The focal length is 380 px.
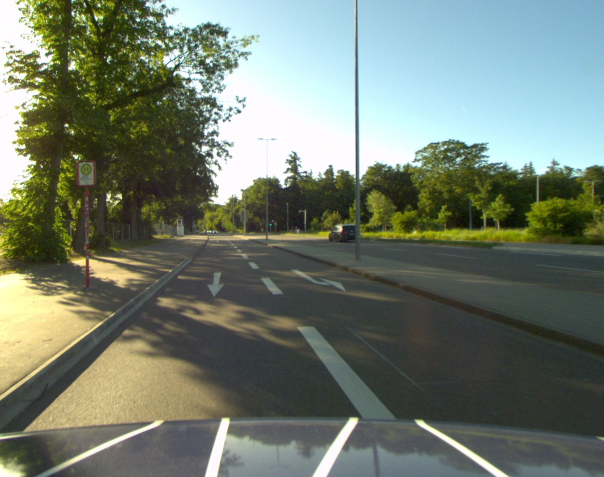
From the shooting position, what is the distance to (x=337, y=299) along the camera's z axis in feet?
29.6

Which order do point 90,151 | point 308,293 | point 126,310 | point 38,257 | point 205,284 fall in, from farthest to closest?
point 90,151
point 38,257
point 205,284
point 308,293
point 126,310

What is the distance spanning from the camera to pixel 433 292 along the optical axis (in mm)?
9310

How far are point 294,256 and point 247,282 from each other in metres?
10.2

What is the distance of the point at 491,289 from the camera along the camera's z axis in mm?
9530

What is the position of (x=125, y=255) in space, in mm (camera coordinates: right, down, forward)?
(-10379, 998, 20466)

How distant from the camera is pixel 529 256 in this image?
19266 millimetres

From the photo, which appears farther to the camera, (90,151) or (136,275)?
(90,151)

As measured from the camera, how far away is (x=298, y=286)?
1092cm

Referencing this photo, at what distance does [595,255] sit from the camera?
18434mm

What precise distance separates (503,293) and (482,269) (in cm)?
560

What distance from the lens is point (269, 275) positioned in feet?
43.1

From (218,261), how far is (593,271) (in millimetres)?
14139

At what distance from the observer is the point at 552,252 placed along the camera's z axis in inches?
801

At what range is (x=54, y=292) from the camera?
8.21m

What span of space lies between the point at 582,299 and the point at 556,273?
14.3ft

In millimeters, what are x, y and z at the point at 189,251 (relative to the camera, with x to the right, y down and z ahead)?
(-8268, 961, 26093)

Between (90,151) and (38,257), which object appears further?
(90,151)

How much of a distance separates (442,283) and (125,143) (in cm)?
1475

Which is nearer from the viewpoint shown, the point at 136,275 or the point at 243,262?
the point at 136,275

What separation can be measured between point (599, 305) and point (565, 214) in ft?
80.6

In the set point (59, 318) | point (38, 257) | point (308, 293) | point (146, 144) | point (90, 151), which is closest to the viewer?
point (59, 318)

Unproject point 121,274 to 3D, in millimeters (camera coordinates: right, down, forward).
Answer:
(-6182, 1249, 11874)
